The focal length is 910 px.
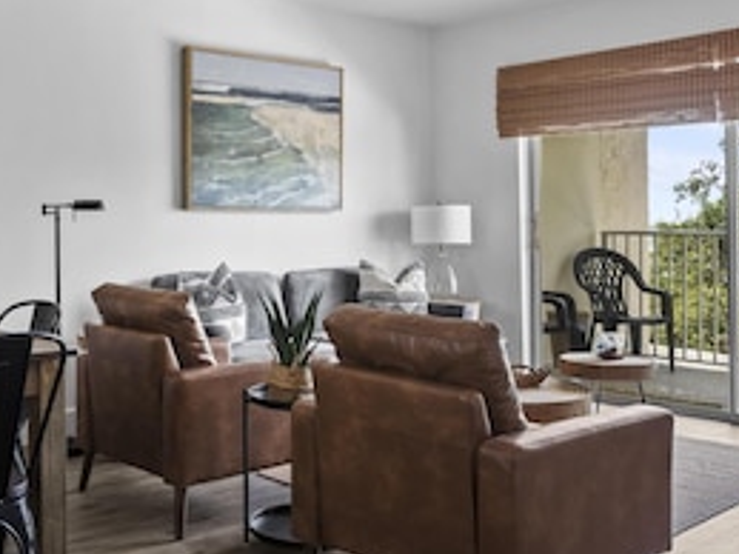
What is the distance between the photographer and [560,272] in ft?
22.6

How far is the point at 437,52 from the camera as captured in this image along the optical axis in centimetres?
696

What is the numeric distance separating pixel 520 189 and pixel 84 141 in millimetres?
3146

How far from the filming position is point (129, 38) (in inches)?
198

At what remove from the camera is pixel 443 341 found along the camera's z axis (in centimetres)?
250

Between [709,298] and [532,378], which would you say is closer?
[532,378]

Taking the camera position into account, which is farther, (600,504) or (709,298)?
(709,298)

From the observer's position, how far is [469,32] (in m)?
6.79

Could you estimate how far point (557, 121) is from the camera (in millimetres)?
6277

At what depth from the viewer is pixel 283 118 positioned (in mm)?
5885

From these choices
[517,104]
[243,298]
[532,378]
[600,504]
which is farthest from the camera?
[517,104]

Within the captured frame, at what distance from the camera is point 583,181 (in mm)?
7014

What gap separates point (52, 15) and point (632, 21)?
11.5 ft

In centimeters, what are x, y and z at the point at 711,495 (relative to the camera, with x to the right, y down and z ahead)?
(139, 90, 430)

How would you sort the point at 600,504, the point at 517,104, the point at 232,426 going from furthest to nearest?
the point at 517,104 > the point at 232,426 > the point at 600,504

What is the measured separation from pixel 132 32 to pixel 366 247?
7.61 ft

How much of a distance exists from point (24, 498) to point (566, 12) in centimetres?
498

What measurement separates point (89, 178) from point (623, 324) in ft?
11.8

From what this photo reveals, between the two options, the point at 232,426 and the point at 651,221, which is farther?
the point at 651,221

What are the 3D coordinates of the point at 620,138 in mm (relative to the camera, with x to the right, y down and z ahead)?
(1693, -987, 6826)

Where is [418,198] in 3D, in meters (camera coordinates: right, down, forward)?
(0.32, -0.59, 6.96)

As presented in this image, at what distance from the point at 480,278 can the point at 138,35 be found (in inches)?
120

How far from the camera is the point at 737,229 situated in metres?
5.73
